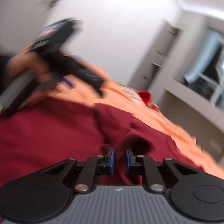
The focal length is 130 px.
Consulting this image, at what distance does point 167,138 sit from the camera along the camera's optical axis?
435 millimetres

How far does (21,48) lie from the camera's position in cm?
115.0

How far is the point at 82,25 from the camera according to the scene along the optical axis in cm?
134.4

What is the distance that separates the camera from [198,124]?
1.856 m

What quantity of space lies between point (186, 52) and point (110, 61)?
127.2 cm

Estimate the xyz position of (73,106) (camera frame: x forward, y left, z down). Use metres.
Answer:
(0.262, 0.080, -0.012)

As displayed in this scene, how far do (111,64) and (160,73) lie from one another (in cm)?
84.9

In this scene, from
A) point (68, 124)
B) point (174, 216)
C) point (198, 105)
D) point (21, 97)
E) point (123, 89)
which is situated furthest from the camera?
point (198, 105)

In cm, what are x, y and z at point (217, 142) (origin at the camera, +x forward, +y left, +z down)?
(154.6, -173.9, 48.0)

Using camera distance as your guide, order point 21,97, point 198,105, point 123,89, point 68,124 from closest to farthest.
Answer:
1. point 21,97
2. point 68,124
3. point 123,89
4. point 198,105

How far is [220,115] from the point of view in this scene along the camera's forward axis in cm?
122.2

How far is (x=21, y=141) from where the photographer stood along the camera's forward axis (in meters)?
0.137

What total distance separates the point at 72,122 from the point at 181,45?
2277 mm

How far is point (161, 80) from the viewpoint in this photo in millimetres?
1977

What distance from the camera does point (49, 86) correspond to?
0.656 ft

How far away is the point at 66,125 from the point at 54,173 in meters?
0.154

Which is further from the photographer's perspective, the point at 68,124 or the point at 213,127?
the point at 213,127

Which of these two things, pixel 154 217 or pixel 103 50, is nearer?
pixel 154 217

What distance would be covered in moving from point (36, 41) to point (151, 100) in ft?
6.746

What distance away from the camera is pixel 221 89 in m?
1.704

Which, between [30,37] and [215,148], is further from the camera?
[215,148]

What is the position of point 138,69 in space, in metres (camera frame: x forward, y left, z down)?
(2.153, -0.459, -0.758)

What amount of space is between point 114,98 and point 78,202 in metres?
0.574
